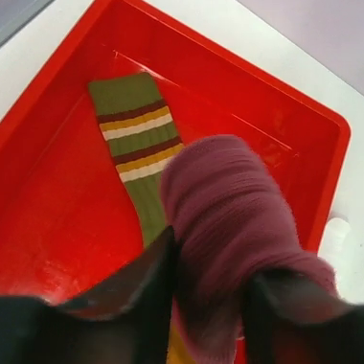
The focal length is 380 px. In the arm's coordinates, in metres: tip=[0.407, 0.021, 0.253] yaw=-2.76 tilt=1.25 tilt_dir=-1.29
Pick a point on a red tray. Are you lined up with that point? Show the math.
Red tray: at (21, 233)
Where the gripper would land if lowered straight down: (204, 232)
Offset right in the image ~ -0.104 m
Offset up in the image ~ 0.044 m
Image right, in the arm's axes = (cos(yaw), sin(yaw)) = (cos(-2.76), sin(-2.76)) = (-0.928, -0.372)
Image up, in the arm's axes = (-sin(yaw), cos(yaw)) = (0.372, -0.928)
Move = offset right * image right + offset up * image up = -0.104 * (-0.928, -0.372) + 0.044 * (0.372, -0.928) = (0.113, -0.002) m
Target = tip + move = (0.407, 0.021) + (0.113, -0.002) = (0.520, 0.019) m
Distance to move = sqrt(0.113**2 + (-0.002)**2) = 0.113 m
Lined up (within 0.02 m)? 0.113 >= 0.02, so no
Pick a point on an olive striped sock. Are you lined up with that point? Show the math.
Olive striped sock: at (138, 155)
Where the gripper would land if lowered straight down: (204, 232)
Offset right in the image ~ -0.004 m
Offset up in the image ~ 0.131 m
Image right, in the arm's axes = (cos(yaw), sin(yaw)) = (cos(-2.76), sin(-2.76)) = (-0.928, -0.372)
Image up, in the arm's axes = (-sin(yaw), cos(yaw)) = (0.372, -0.928)
Move = offset right * image right + offset up * image up = -0.004 * (-0.928, -0.372) + 0.131 * (0.372, -0.928) = (0.052, -0.120) m
Target = tip + move = (0.407, 0.021) + (0.052, -0.120) = (0.459, -0.099) m
Distance to move = sqrt(0.052**2 + (-0.120)**2) = 0.131 m
Lined up (within 0.02 m)? 0.131 >= 0.02, so no
